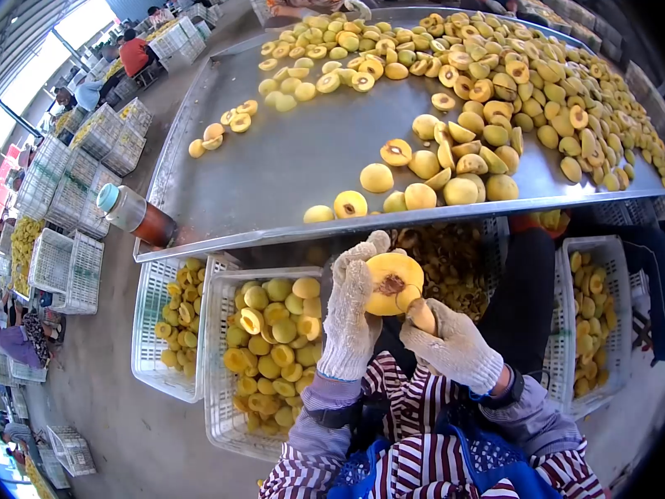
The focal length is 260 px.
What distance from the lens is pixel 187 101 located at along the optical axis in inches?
31.27

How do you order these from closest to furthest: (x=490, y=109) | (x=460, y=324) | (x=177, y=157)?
(x=460, y=324) → (x=490, y=109) → (x=177, y=157)

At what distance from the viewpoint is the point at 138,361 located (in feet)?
2.19

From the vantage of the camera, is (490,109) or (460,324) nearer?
(460,324)

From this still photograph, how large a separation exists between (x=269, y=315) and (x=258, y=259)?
0.28 m

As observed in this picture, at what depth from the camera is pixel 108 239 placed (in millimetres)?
1333

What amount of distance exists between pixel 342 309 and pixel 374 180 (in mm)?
324

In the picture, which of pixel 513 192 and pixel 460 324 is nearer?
pixel 460 324

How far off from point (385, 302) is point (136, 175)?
2.10 meters

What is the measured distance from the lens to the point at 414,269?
0.878 ft

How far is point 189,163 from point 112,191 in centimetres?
35.3

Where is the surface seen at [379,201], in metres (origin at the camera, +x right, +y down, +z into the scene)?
(0.100, -0.101, 0.533)

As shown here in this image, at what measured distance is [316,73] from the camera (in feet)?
2.34

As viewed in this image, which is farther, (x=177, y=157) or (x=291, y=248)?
(x=291, y=248)

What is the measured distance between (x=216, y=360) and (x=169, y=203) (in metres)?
0.50

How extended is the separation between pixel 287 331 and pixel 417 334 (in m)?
0.46

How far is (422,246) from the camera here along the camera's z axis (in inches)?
29.65

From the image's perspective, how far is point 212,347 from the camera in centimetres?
63.3

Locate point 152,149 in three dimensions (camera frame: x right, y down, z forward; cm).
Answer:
(-141.8, -79.9, 155.4)

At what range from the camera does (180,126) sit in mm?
750

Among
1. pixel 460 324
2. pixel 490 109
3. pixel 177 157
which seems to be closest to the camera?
pixel 460 324

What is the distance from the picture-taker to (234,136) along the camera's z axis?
705 mm

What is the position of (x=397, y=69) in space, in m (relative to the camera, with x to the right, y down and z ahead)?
(0.204, -0.533, 0.610)
